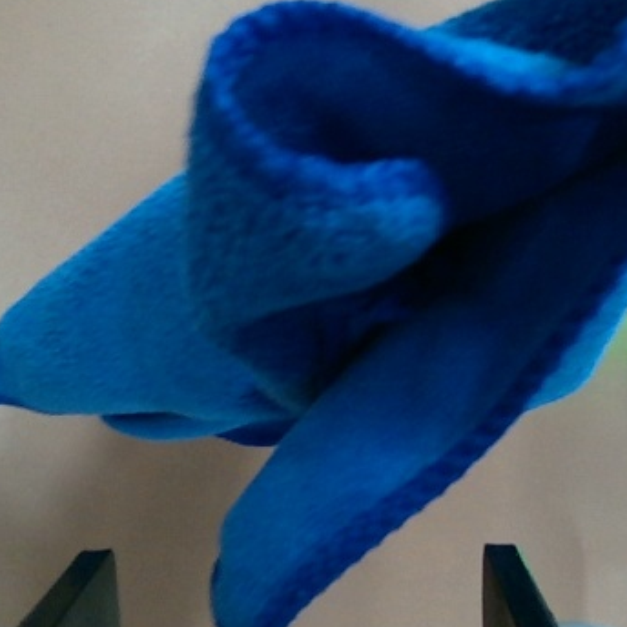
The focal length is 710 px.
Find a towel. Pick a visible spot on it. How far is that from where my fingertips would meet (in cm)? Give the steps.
Where the fingertips would meet: at (302, 568), depth ≈ 16.4 cm
Towel: at (432, 221), depth ≈ 9.2 cm
Forward = object depth - fingertip depth = 9.2 - 16.4 = -7.2 cm
Right of the fingertips ≈ 2.2 cm
Down from the fingertips ≈ -7.3 cm
Distance = √(forward² + right² + down²) = √((-7.2)² + 2.2² + (-7.3)²) = 10.5 cm
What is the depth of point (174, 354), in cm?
17.8
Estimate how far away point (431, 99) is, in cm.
9.0
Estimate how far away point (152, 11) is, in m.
0.659
